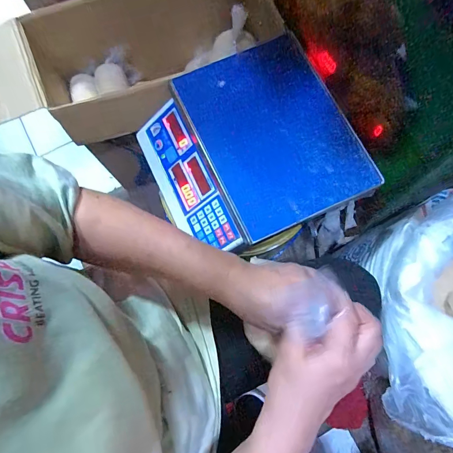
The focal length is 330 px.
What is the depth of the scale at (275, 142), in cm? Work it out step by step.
Opposite edges: (159, 192), (341, 112)
True size: about 32.2 cm
Size in pixels = sqrt((341 - 159)^2 + (192 - 112)^2) = 199 px
Depth = focal length * true size / size in pixels = 330 * 32.2 / 199 = 53.4 cm
